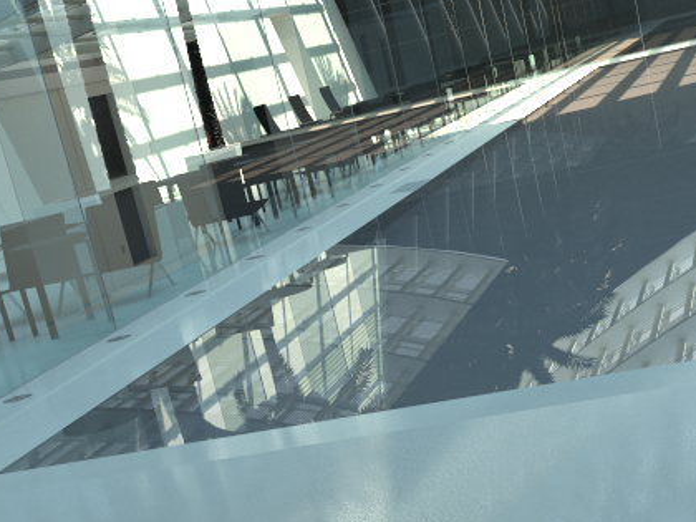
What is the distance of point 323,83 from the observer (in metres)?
18.7

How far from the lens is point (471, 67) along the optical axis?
28388 millimetres

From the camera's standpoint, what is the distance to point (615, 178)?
14495 millimetres

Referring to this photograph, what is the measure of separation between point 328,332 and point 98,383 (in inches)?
62.7

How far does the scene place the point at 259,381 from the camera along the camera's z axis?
863 centimetres

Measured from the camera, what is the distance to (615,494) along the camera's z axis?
4.96 m

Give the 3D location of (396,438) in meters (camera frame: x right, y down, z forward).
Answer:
(0.22, 0.79, 6.42)

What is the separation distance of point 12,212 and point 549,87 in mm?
25920

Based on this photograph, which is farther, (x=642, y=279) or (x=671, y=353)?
(x=642, y=279)

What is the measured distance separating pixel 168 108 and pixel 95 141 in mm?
1709

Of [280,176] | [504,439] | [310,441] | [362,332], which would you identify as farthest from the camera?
[280,176]

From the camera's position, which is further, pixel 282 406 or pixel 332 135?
pixel 332 135

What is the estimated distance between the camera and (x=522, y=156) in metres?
19.2

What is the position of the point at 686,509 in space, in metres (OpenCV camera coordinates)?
(1.11, 0.81, 4.65)

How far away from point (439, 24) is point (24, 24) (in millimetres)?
15562

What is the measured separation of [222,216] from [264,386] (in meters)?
6.24

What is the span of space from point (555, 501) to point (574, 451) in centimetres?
57

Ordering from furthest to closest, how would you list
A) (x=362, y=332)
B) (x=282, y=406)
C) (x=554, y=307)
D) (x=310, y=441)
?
(x=362, y=332), (x=554, y=307), (x=282, y=406), (x=310, y=441)

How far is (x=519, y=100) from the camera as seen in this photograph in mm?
32195

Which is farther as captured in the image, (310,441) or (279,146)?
(279,146)

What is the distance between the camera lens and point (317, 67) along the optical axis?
61.1ft

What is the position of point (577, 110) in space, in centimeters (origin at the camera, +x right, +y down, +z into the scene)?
(397, -256, 2546)

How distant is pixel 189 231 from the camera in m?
13.7
